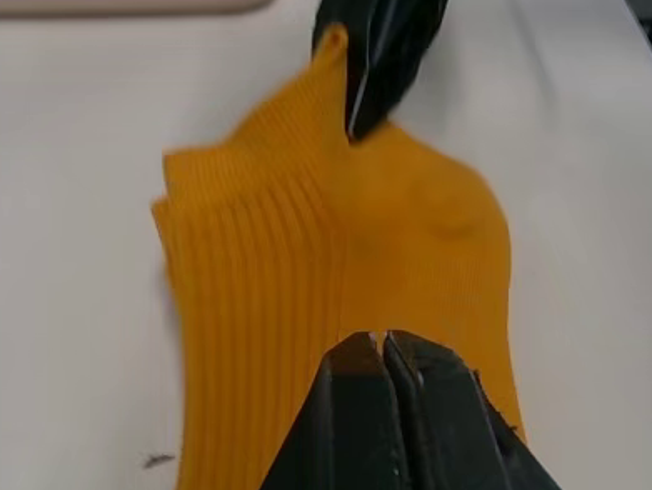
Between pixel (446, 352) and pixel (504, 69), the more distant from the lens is pixel (504, 69).
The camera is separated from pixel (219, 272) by 0.170 m.
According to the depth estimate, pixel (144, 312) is 0.178 m from the camera.
